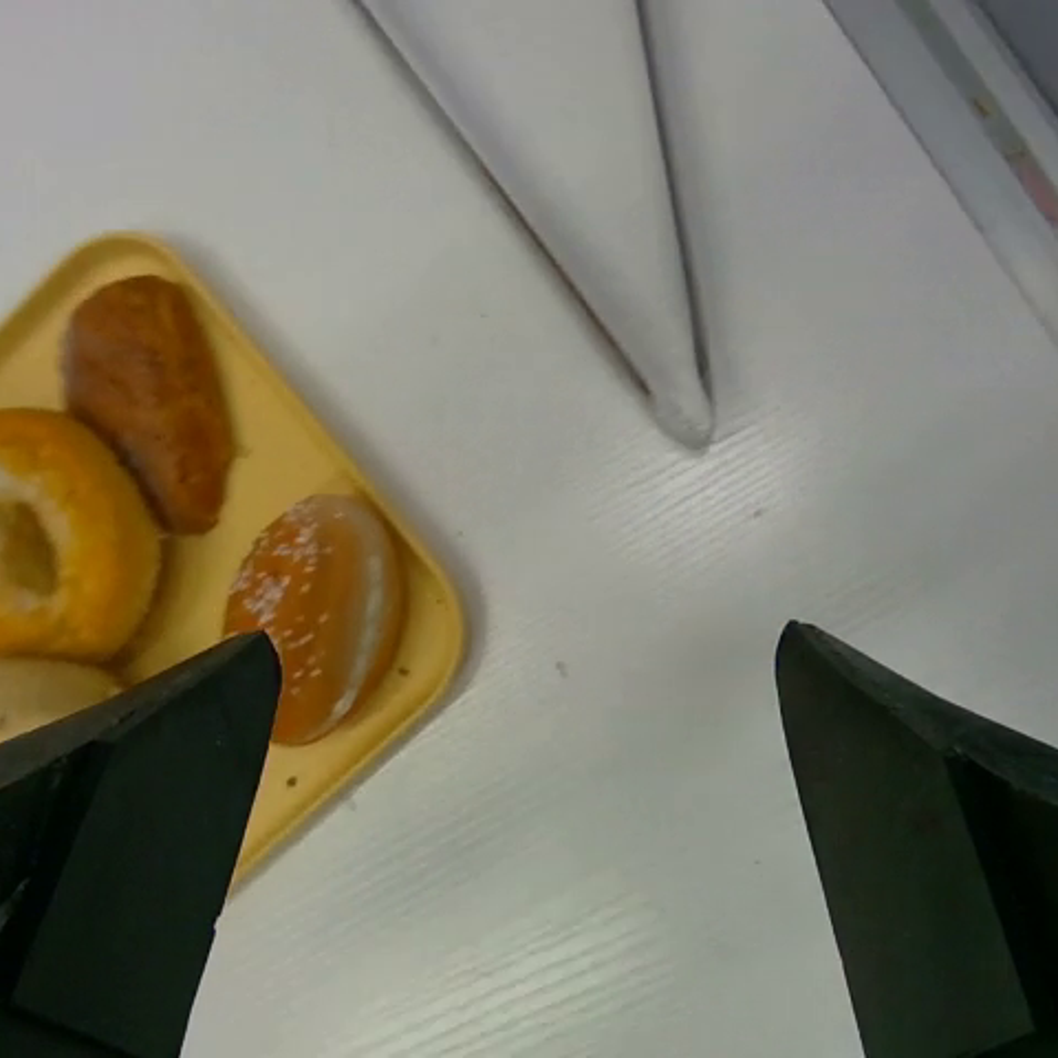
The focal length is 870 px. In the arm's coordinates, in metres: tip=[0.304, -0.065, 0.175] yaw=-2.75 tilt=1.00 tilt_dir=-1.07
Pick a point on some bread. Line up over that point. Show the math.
Bread: at (142, 384)
Where the gripper would land: (619, 642)
Offset right in the picture ≈ -0.165 m
Offset up in the picture ≈ 0.093 m
Picture right, in the arm's axes = (cos(yaw), sin(yaw)) = (cos(-2.75), sin(-2.75)) = (-0.924, -0.382)
Picture up, in the arm's axes = (-sin(yaw), cos(yaw)) = (0.382, -0.924)
Move = offset right * picture right + offset up * picture up = -0.165 * (-0.924, -0.382) + 0.093 * (0.382, -0.924) = (0.188, -0.023) m
New position = tip + move = (0.304, -0.065) + (0.188, -0.023) = (0.492, -0.088) m
Distance to move = sqrt(0.188^2 + (-0.023)^2) = 0.189 m
Lined up before the move (within 0.02 m)? 0.189 >= 0.02, so no
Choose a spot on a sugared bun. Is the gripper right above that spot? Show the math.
Sugared bun: at (318, 583)
Where the gripper would land: (619, 642)
Offset right in the picture ≈ -0.089 m
Offset up in the picture ≈ 0.020 m
Picture right, in the arm's axes = (cos(yaw), sin(yaw)) = (cos(-2.75), sin(-2.75)) = (-0.924, -0.382)
Picture up, in the arm's axes = (-sin(yaw), cos(yaw)) = (0.382, -0.924)
Move = offset right * picture right + offset up * picture up = -0.089 * (-0.924, -0.382) + 0.020 * (0.382, -0.924) = (0.090, 0.016) m
New position = tip + move = (0.304, -0.065) + (0.090, 0.016) = (0.394, -0.049) m
Distance to move = sqrt(0.090^2 + 0.016^2) = 0.091 m
Lined up (within 0.02 m)? 0.091 >= 0.02, so no
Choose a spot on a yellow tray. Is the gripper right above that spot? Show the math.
Yellow tray: at (289, 461)
Where the gripper would land: (619, 642)
Offset right in the picture ≈ -0.119 m
Offset up in the picture ≈ 0.068 m
Picture right, in the arm's axes = (cos(yaw), sin(yaw)) = (cos(-2.75), sin(-2.75)) = (-0.924, -0.382)
Picture up, in the arm's axes = (-sin(yaw), cos(yaw)) = (0.382, -0.924)
Move = offset right * picture right + offset up * picture up = -0.119 * (-0.924, -0.382) + 0.068 * (0.382, -0.924) = (0.136, -0.017) m
New position = tip + move = (0.304, -0.065) + (0.136, -0.017) = (0.440, -0.082) m
Distance to move = sqrt(0.136^2 + (-0.017)^2) = 0.137 m
Lined up (within 0.02 m)? 0.137 >= 0.02, so no
